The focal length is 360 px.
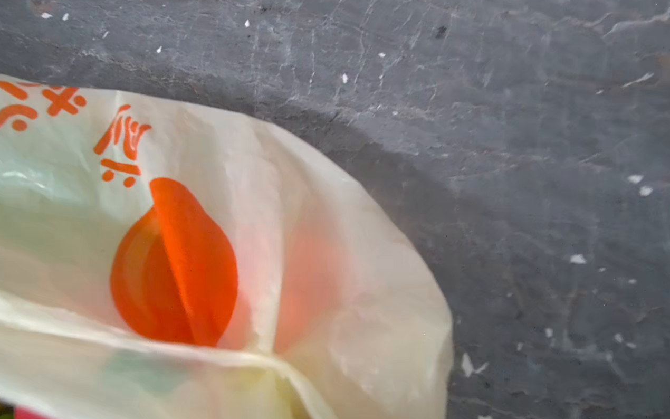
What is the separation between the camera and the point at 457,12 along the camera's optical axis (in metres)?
0.233

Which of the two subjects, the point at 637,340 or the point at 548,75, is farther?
the point at 548,75

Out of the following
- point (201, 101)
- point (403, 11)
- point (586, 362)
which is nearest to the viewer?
point (586, 362)

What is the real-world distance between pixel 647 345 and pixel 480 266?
8.1 cm

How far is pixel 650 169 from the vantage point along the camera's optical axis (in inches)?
8.07

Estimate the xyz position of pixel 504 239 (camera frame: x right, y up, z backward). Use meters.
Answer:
(0.086, -0.016, -0.191)

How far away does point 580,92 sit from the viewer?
0.218 m

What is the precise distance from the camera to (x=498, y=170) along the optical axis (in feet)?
0.665

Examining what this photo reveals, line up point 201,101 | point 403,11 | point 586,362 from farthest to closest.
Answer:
point 403,11
point 201,101
point 586,362

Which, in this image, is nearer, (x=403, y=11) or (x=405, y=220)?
(x=405, y=220)

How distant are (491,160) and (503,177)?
0.034 feet

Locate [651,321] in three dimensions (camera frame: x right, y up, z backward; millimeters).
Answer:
(151, -51, -181)

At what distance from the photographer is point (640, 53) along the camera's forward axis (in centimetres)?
22.7

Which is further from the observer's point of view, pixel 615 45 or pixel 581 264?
pixel 615 45

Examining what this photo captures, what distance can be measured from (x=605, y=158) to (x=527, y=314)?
0.306 ft

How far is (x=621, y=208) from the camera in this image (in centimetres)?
19.8

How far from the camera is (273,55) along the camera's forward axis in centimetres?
22.2

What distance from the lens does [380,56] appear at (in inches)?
8.79

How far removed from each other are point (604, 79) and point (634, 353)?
0.460ft

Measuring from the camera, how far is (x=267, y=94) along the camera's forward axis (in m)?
0.214

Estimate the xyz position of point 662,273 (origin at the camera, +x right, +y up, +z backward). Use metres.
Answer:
(0.160, -0.030, -0.188)

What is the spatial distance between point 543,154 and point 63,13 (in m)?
0.311

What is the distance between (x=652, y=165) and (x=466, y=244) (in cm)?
10.8
